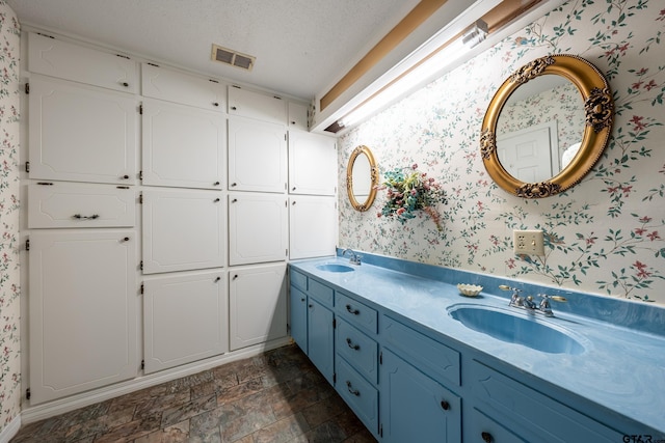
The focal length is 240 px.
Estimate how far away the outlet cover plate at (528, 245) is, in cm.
115.9
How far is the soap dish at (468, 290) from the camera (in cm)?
129.7
